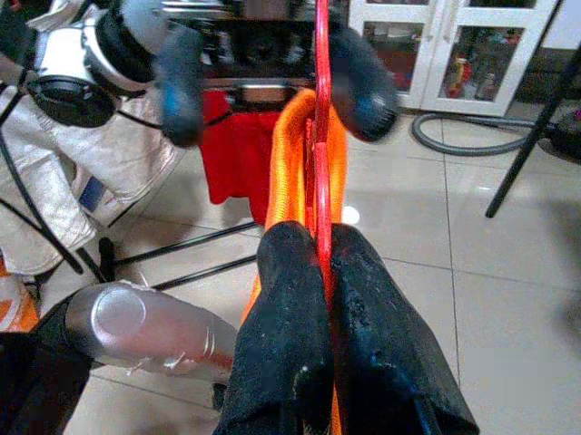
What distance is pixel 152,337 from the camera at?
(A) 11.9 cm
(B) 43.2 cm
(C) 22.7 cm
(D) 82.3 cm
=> B
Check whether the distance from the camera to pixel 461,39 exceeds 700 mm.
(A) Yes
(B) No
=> A
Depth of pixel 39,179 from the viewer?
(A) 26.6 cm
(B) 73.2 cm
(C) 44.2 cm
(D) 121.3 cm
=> B
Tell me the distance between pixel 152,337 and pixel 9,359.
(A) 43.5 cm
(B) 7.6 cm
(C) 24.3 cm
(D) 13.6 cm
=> D
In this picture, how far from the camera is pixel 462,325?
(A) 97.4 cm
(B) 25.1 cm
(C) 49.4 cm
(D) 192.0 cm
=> A
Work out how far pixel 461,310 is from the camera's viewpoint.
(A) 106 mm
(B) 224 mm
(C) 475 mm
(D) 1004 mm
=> D
